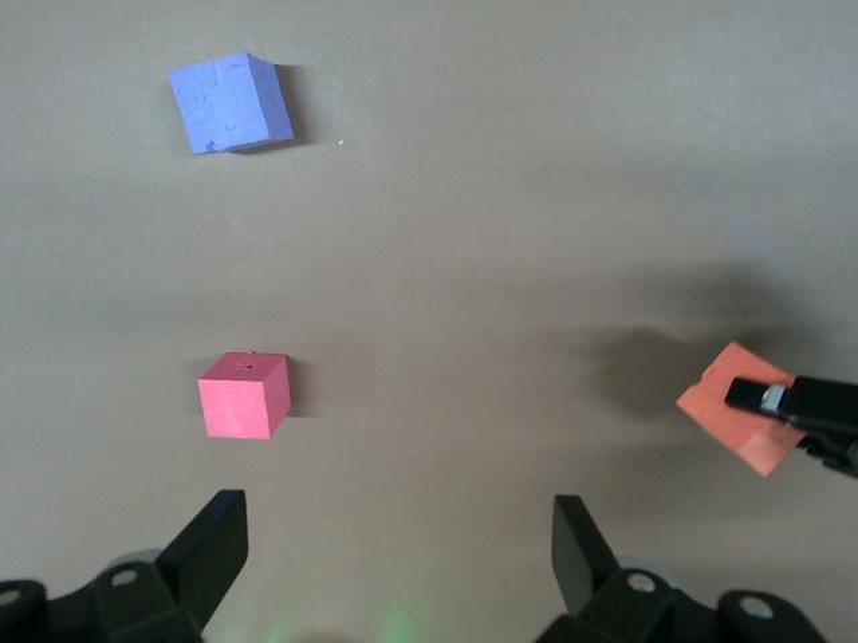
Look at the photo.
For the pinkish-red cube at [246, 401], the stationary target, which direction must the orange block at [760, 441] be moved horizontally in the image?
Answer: left
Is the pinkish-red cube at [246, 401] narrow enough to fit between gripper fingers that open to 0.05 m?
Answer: no
